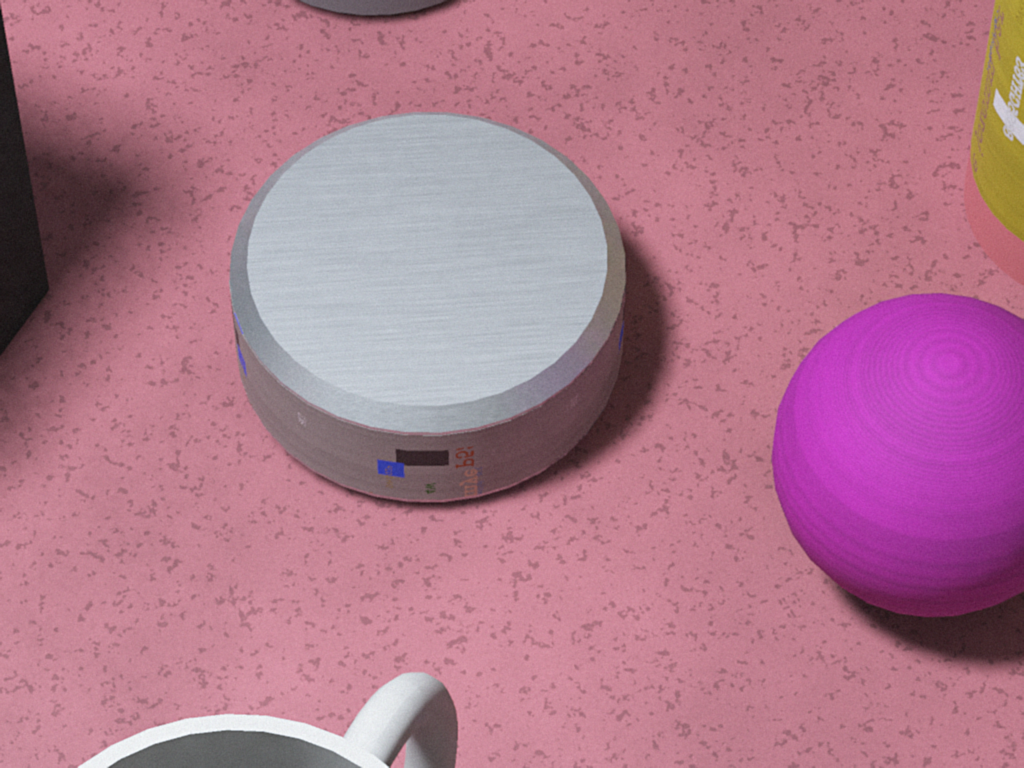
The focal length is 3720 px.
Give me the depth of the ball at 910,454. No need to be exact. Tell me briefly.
The depth is 74 centimeters.
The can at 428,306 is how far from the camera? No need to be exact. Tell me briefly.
79 centimeters.
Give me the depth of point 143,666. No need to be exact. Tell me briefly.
Its depth is about 78 centimeters.
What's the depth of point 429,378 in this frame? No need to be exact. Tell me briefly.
Around 78 centimeters.
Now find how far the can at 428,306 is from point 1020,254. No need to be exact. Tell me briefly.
My estimate is 14 centimeters.
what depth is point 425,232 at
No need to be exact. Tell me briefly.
Roughly 80 centimeters from the viewpoint.
